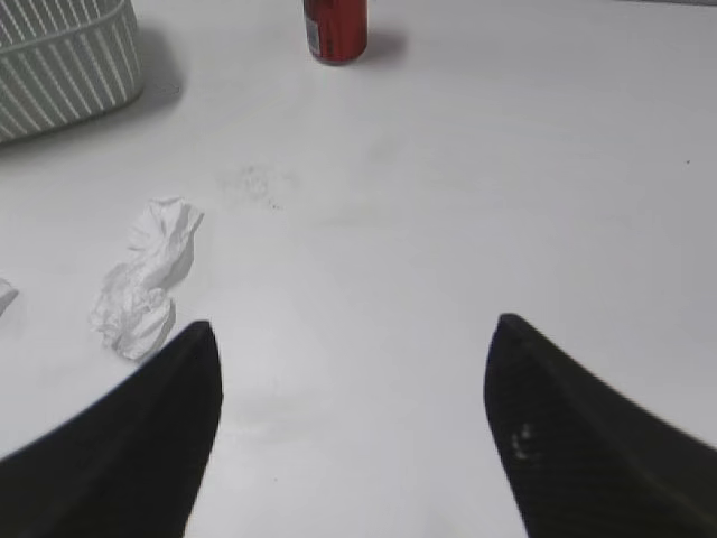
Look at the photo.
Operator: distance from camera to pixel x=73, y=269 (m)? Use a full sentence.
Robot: The distance from the camera to pixel x=73, y=269 is 0.392 m.
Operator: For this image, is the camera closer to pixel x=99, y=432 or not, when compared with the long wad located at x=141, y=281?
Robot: Yep
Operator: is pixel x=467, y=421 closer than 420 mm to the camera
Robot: Yep
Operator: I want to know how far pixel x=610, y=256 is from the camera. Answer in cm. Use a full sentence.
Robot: The camera is separated from pixel x=610, y=256 by 38.7 cm.
